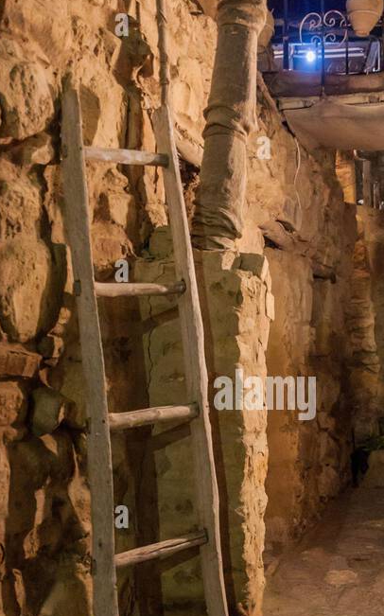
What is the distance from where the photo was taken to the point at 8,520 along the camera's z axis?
205 cm

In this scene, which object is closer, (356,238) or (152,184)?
(152,184)

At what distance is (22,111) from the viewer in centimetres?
226

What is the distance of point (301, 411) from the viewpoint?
6.24 m

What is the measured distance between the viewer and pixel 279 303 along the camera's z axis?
586 cm

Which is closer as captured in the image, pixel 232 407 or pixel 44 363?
pixel 44 363

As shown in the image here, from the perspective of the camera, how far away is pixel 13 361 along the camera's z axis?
214 cm

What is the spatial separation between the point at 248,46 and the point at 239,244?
1089 millimetres

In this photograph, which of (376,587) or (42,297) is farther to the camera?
(376,587)

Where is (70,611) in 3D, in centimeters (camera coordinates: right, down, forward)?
(-36, 89, 220)

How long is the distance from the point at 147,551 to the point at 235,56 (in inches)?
83.1

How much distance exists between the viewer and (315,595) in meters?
5.18

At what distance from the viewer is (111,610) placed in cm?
213

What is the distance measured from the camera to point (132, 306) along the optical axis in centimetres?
284

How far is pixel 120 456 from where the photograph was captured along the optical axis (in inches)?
106

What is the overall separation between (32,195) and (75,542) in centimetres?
101

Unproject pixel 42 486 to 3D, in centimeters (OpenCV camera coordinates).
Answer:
(-43, 51, 220)

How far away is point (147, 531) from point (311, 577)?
3.16 metres

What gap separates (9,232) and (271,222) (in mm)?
3503

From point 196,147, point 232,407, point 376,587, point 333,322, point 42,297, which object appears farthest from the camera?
point 333,322

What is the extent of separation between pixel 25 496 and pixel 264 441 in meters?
1.32

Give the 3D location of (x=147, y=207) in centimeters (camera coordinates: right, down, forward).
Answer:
(-16, -36, 302)

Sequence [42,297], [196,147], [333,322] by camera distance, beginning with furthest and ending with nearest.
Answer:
[333,322] → [196,147] → [42,297]
